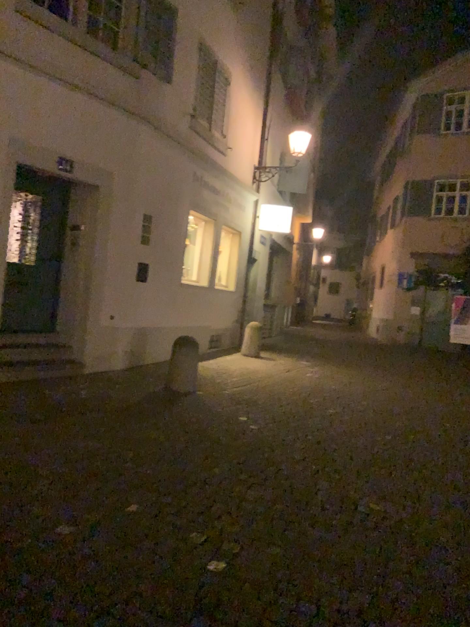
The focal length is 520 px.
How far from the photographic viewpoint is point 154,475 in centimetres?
381

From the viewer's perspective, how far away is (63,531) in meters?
2.85

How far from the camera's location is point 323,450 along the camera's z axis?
4.94m

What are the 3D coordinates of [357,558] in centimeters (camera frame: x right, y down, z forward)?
(72, 147, 305)

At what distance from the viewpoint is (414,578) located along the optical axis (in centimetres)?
292

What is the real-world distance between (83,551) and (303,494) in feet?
5.73

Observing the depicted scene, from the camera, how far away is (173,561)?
2752mm

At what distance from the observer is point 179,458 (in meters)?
4.22

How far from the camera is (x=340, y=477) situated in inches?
170

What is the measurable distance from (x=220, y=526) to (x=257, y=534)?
23cm

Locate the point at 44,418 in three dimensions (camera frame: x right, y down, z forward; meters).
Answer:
(-1.69, 1.00, 4.66)

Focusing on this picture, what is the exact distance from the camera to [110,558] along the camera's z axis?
2676 mm

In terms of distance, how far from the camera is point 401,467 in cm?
474

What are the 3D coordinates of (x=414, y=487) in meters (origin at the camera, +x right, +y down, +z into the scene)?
(1.48, 1.48, 4.31)
